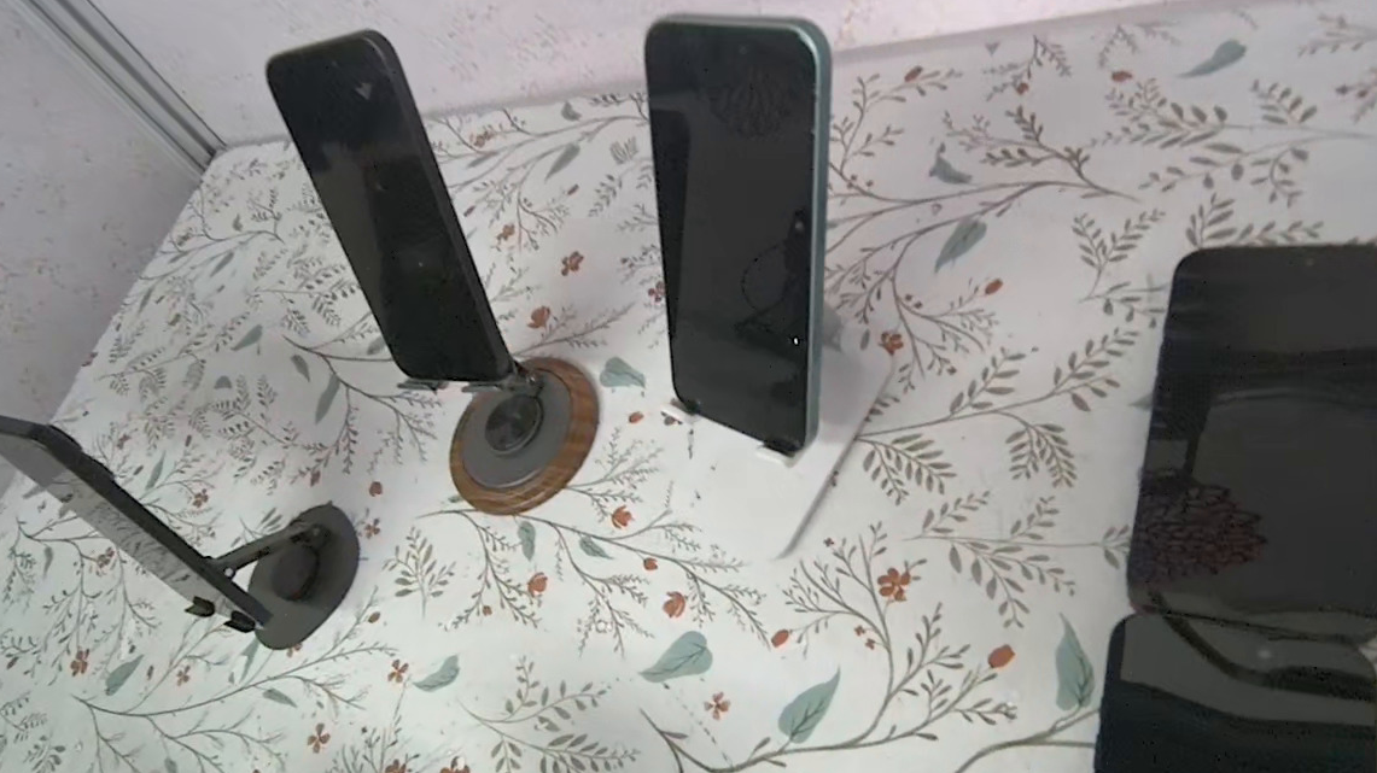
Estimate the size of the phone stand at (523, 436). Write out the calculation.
Actual size ~ 9.0 cm
Edges: (486, 512), (561, 361)
Size in the image = sqrt((561 - 486)**2 + (512 - 361)**2) = 169 px
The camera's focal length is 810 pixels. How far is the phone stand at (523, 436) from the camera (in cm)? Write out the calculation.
Distance = focal length * actual size / size in the image = 810 * 9.0 / 169 = 43.1 cm
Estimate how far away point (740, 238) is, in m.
0.29
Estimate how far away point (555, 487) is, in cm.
42.9
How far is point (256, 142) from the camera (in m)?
0.84
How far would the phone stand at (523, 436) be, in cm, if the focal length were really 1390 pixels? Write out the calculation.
Distance = focal length * actual size / size in the image = 1390 * 9.0 / 169 = 74.0 cm
